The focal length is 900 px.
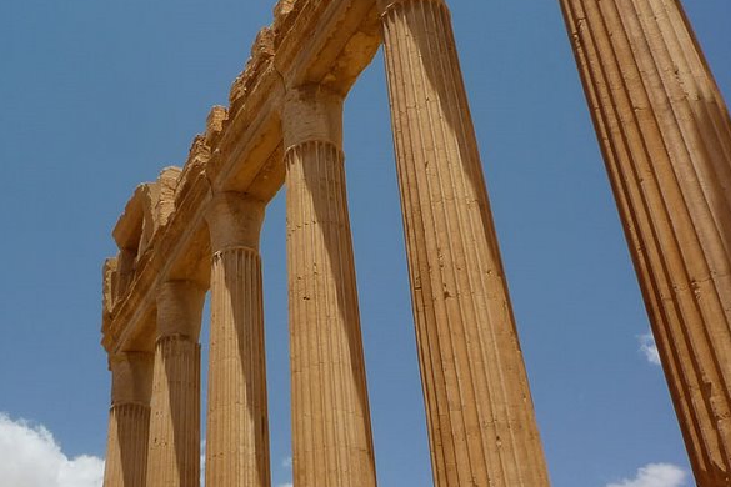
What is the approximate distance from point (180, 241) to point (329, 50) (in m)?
8.05

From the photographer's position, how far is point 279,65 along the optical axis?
720 inches

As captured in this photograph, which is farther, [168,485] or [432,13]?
[168,485]

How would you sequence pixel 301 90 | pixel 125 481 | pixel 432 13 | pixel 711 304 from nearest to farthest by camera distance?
1. pixel 711 304
2. pixel 432 13
3. pixel 301 90
4. pixel 125 481

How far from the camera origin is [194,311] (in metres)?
23.3

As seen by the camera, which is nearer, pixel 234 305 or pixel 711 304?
pixel 711 304

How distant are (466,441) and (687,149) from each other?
4.20m

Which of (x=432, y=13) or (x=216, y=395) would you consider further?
(x=216, y=395)

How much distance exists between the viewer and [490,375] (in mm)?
10895

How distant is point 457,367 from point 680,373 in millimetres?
3710

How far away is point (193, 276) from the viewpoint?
77.1ft

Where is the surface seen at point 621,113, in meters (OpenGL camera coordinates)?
(2.43, 1.25, -8.79)

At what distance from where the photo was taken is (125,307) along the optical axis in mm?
26451

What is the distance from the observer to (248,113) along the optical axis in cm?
1971

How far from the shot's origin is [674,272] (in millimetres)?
7859

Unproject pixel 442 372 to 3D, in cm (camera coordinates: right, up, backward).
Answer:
(92, -156, -1114)

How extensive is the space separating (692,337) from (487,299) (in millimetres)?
4050

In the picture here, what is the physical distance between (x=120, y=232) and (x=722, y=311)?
2370cm

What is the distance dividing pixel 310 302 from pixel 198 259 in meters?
8.24

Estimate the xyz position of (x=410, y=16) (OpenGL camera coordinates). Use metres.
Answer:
(0.70, 3.58, -14.11)

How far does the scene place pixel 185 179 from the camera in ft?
75.1

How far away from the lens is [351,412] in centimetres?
1462

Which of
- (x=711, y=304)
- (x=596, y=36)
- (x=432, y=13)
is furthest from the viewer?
(x=432, y=13)
